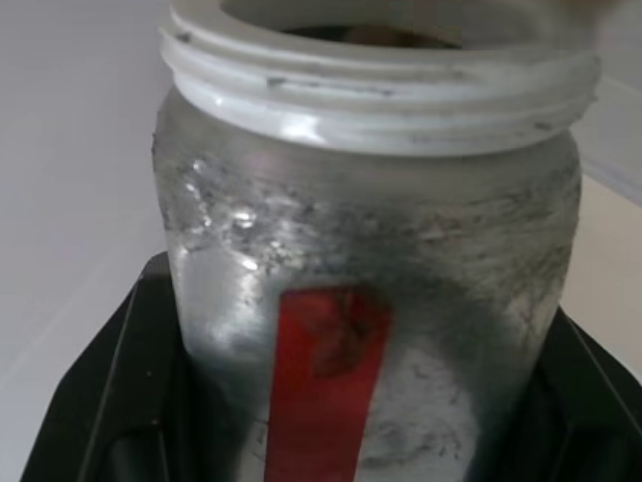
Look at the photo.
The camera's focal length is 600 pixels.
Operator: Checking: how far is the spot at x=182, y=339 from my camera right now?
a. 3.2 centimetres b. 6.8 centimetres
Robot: b
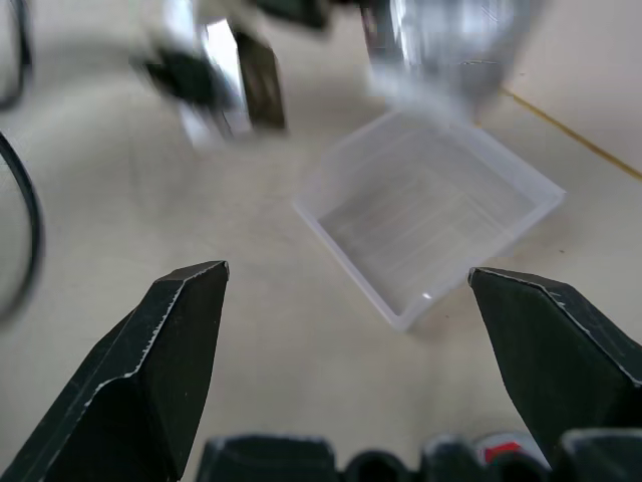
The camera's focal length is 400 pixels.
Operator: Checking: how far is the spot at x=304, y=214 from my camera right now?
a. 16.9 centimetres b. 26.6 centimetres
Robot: b
